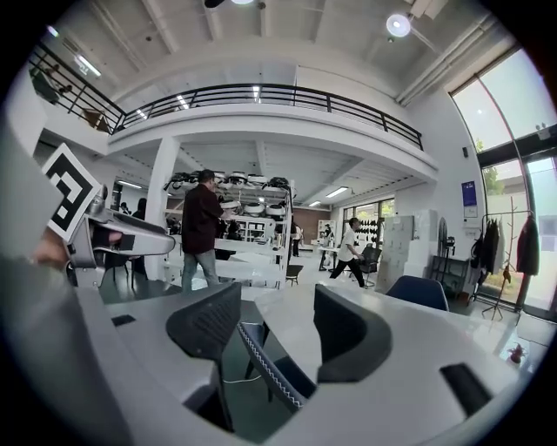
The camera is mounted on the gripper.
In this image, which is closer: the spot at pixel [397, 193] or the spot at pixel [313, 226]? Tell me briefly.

Pretty sure it's the spot at pixel [397, 193].

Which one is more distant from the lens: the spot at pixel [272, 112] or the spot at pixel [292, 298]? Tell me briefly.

The spot at pixel [272, 112], I'd say.

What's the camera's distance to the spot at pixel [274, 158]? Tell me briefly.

Looks like 2.89 m.

